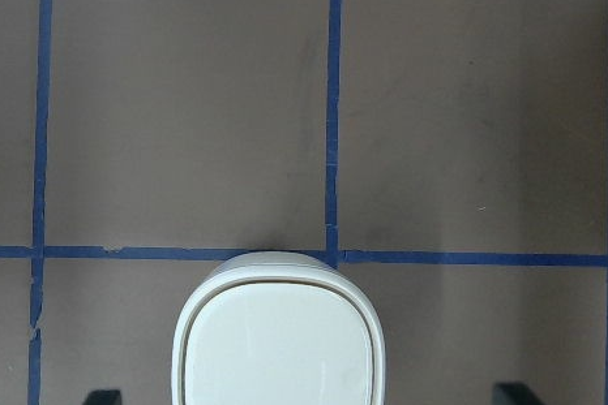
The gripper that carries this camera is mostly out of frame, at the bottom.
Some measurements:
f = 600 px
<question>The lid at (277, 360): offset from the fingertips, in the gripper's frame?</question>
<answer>1 mm left / 72 mm down / 208 mm forward</answer>
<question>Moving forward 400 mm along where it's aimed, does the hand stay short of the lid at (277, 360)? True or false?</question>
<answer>false</answer>
